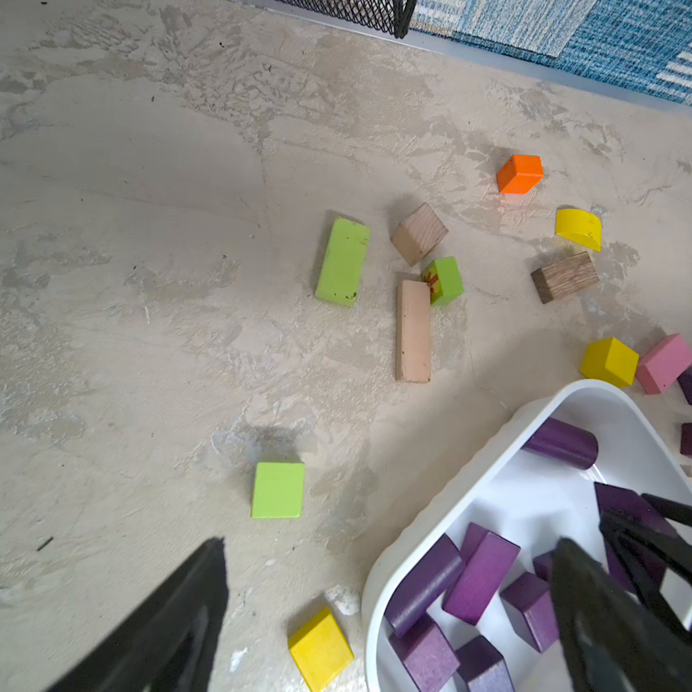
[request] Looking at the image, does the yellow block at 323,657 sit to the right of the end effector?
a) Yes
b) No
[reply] b)
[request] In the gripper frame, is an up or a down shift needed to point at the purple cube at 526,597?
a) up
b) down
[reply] b)
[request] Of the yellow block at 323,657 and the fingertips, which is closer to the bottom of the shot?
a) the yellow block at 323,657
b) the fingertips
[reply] a)
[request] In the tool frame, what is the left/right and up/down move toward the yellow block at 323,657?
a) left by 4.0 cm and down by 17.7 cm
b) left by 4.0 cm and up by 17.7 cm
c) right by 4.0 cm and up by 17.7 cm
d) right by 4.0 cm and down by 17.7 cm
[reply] a)
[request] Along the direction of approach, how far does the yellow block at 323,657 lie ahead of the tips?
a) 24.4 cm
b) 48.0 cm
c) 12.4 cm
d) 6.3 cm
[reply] d)
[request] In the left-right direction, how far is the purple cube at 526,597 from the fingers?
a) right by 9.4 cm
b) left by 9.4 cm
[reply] a)
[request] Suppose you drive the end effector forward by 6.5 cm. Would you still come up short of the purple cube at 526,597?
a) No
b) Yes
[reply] b)
